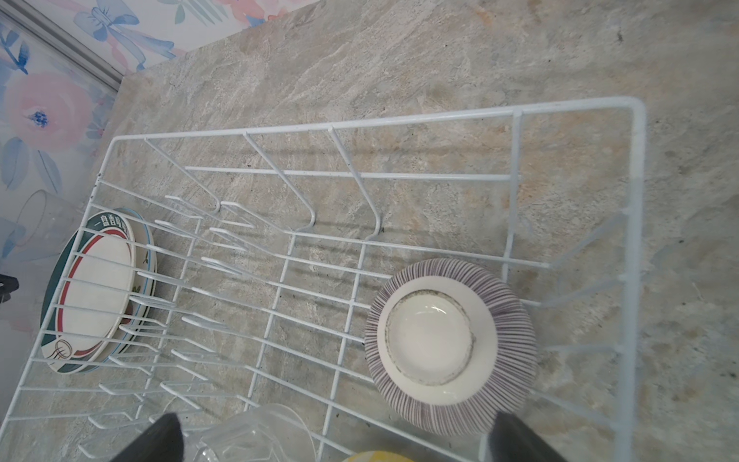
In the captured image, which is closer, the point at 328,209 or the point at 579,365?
the point at 579,365

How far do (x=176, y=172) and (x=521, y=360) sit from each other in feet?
1.61

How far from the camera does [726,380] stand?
203 millimetres

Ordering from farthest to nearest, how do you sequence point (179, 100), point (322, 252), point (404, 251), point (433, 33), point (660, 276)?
point (179, 100) > point (433, 33) > point (322, 252) > point (404, 251) > point (660, 276)

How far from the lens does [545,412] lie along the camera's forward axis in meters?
0.23

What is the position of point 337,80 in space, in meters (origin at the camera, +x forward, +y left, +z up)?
(0.397, 0.042, 0.167)

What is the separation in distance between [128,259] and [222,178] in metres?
0.15

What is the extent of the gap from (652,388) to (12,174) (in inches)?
34.19

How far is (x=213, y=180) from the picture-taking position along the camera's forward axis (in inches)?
16.99

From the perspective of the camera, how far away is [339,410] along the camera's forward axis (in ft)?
0.89

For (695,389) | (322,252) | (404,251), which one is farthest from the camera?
(322,252)

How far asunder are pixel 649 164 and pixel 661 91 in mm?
55

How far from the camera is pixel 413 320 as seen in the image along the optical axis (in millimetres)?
191

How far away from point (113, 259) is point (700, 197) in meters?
0.59

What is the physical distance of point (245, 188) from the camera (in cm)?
40.2

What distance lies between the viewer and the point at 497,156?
294 millimetres

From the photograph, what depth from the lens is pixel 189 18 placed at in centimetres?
51.2

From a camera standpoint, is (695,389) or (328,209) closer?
(695,389)

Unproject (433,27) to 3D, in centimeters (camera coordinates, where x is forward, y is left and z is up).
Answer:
(36.5, -6.4, 20.2)

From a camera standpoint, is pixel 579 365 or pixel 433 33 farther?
pixel 433 33

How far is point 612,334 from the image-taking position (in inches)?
8.96

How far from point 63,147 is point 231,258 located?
51.3 cm

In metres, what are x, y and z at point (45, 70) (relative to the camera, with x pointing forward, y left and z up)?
(0.562, 0.603, 0.281)
